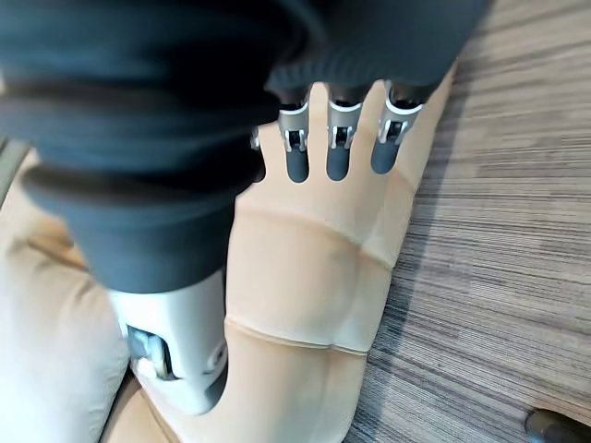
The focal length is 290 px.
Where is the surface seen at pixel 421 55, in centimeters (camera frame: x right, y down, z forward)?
(3.3, -4.2, 6.8)

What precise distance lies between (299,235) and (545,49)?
71.4 centimetres

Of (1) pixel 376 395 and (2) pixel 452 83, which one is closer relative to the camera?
(1) pixel 376 395

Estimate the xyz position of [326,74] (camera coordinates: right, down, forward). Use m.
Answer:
(0.011, -0.039, 0.070)

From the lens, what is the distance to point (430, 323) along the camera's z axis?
0.596 metres

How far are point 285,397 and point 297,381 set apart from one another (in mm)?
27

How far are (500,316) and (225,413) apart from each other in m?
0.504

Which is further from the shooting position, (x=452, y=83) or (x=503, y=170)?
(x=452, y=83)

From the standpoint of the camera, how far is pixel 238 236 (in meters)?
0.452

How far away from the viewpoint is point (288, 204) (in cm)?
42.5

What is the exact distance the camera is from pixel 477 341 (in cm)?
54.0

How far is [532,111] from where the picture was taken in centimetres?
60.5

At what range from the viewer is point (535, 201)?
1.822ft

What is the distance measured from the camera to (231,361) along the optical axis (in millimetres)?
399

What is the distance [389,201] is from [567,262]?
0.314 metres

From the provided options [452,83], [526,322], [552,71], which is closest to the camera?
[526,322]

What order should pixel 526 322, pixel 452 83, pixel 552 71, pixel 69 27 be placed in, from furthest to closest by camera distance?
pixel 452 83, pixel 552 71, pixel 526 322, pixel 69 27

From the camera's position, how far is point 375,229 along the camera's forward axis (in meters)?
0.522

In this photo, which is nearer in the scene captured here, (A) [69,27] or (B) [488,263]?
(A) [69,27]

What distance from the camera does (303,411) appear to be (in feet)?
1.435

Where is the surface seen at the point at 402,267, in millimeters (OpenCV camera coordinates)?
(277, 74, 671)

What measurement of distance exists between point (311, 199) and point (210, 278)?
361 millimetres

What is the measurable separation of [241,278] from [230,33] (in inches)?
15.52
